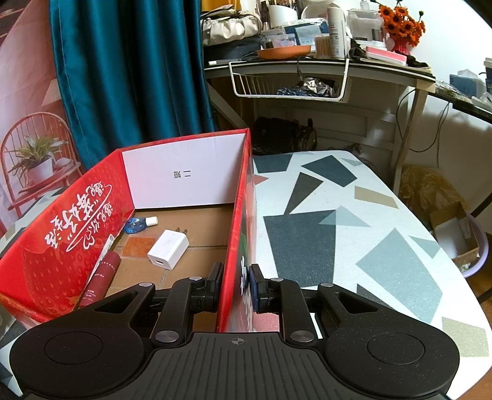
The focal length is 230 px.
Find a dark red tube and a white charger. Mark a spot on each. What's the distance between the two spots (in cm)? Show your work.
Dark red tube: at (100, 277), depth ≈ 24.3 cm
White charger: at (168, 249), depth ≈ 27.3 cm
Difference in the image plane ≈ 9.2 cm
Depth difference = 27.3 − 24.3 = 3.0 cm
Distance = √(difference in the image plane² + depth difference²) = √(9.2² + 3.0²) = 9.7 cm
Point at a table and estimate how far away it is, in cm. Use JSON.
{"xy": [338, 231], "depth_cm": 30.4}
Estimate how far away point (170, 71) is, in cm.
53.1
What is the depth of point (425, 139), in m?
0.731
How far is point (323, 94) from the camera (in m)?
0.543
